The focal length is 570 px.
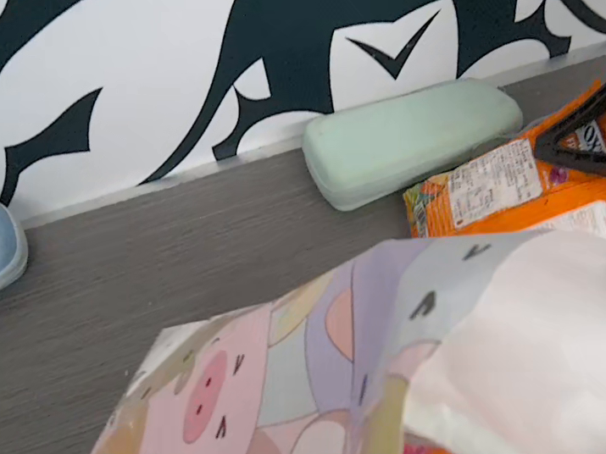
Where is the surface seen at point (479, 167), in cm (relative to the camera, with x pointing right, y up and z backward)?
(12.4, 3.8, -39.5)

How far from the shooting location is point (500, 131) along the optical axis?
0.455 m

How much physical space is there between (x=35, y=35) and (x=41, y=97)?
4.9cm

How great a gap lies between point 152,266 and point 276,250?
0.335 feet

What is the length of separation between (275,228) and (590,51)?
360mm

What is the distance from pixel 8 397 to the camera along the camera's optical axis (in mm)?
417

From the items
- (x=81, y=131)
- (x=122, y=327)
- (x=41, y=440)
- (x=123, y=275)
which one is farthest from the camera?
(x=81, y=131)

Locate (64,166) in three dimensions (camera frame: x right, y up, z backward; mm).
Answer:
(-207, 47, -522)

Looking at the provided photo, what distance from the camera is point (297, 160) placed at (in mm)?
510

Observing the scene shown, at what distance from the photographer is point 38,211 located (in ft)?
1.788

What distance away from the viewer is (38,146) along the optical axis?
502 mm

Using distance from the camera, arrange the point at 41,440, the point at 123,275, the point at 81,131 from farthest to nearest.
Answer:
the point at 81,131
the point at 123,275
the point at 41,440

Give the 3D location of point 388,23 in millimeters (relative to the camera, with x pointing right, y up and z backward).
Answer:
(76, 161, -505)

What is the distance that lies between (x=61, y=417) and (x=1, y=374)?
0.212 feet

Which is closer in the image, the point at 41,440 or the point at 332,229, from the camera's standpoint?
the point at 41,440

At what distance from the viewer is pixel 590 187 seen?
34.9 cm

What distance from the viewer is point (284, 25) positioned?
19.02 inches

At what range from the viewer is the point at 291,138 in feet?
1.826

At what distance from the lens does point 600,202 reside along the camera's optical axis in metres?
0.347

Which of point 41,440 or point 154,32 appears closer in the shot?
point 41,440

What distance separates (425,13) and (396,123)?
108 mm

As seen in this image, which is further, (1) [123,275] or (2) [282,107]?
(2) [282,107]

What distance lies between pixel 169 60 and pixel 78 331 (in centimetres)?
21.4
